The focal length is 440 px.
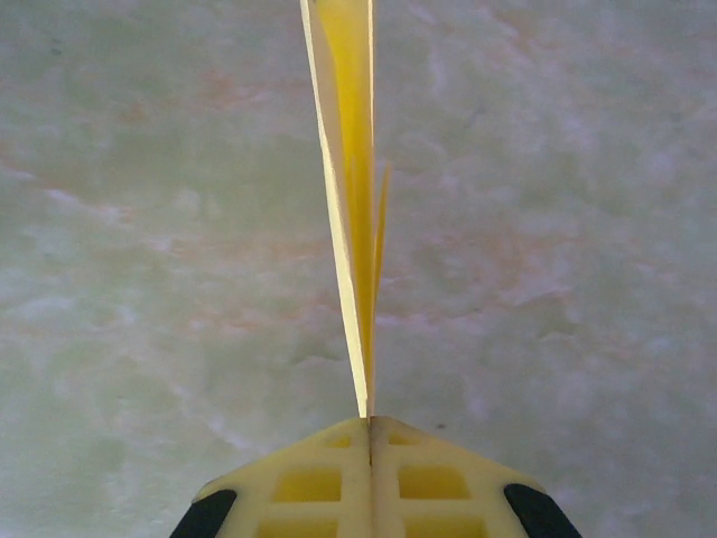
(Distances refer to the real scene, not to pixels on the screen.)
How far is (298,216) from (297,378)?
0.09 m

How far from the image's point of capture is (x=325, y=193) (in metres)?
0.26

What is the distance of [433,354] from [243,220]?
0.13 meters

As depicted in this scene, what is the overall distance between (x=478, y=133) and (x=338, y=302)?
6.07 inches

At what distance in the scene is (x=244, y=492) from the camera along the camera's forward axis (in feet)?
0.21

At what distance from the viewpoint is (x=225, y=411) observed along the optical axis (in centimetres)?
21.6

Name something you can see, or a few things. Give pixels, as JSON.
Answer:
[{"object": "narrow yellow paper plane", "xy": [350, 168]}]

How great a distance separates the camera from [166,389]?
211mm

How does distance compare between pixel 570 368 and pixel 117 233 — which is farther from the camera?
pixel 570 368

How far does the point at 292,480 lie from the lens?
0.234 ft

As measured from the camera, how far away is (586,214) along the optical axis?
12.19 inches

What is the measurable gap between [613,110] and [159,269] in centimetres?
34.8

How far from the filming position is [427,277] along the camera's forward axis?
0.865 ft

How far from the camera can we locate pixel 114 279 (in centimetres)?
21.5

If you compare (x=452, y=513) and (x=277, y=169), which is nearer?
(x=452, y=513)

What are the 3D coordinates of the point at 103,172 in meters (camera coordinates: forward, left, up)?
(0.224, 0.134, 0.051)

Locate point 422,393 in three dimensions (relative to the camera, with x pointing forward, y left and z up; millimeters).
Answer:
(247, -35, -70)

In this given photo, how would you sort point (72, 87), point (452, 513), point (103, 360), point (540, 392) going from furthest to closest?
point (540, 392), point (72, 87), point (103, 360), point (452, 513)
